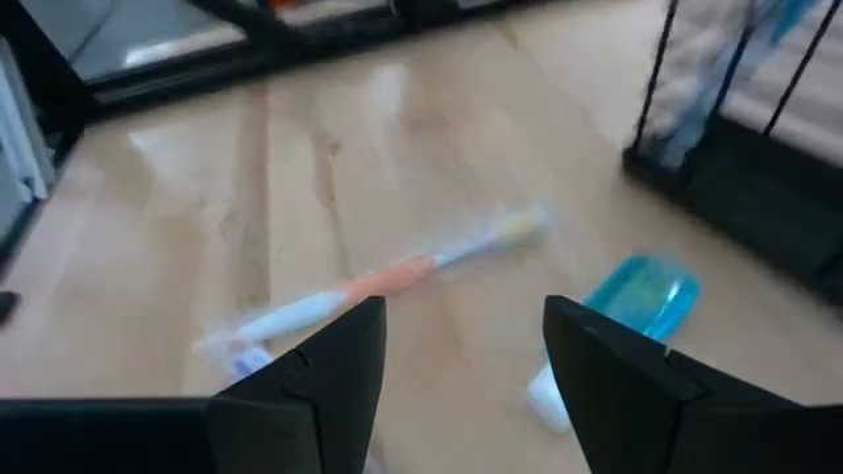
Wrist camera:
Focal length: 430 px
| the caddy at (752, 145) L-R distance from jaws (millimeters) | 185 to the right |
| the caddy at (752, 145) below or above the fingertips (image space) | above |
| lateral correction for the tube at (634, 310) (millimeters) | 82 to the right |
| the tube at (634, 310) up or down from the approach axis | down |
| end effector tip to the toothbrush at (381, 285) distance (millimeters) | 129 |
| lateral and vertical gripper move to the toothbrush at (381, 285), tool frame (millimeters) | 34 to the left, 50 down |
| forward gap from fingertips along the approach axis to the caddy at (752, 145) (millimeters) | 158 |
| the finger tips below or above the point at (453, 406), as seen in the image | above |
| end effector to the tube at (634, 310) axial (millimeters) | 67 |
